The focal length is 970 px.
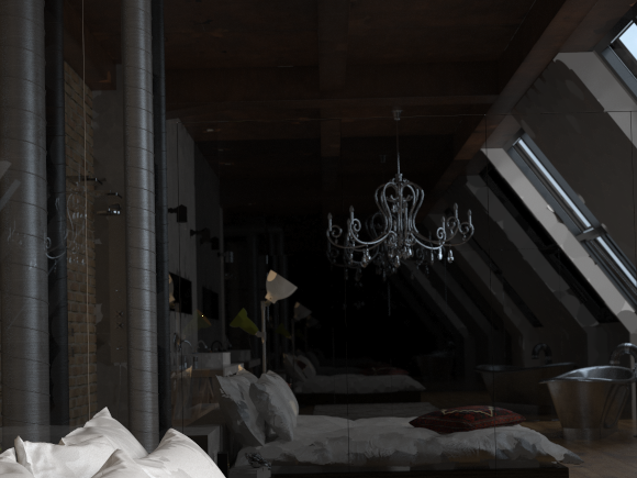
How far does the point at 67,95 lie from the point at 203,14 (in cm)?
135

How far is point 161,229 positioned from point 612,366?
2132 millimetres

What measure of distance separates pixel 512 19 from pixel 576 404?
5.84 feet

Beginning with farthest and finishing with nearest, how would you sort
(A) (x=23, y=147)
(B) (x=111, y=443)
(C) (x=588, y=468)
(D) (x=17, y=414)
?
1. (C) (x=588, y=468)
2. (A) (x=23, y=147)
3. (D) (x=17, y=414)
4. (B) (x=111, y=443)

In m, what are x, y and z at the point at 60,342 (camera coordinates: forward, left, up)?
(3.14, 0.83, -0.33)

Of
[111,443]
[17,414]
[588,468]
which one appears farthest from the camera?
[588,468]

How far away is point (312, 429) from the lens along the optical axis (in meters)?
4.35

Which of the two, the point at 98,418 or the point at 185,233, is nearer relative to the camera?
the point at 98,418

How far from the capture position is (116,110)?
450 centimetres

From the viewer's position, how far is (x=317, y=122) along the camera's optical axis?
4492mm

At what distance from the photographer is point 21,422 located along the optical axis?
8.85 feet

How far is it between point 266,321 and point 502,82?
1.53 m

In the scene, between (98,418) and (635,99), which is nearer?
(98,418)

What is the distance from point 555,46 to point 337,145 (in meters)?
1.09

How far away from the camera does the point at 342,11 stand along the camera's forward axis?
4.55 meters

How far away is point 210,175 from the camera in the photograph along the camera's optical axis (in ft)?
14.7

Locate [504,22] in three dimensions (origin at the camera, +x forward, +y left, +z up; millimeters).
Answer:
(4535, -852, 986)

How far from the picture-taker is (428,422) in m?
4.34

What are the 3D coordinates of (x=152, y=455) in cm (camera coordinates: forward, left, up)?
(227, 39, -51)

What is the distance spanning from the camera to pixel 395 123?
4487 mm

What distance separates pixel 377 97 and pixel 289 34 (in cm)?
50

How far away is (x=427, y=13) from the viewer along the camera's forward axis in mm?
4542
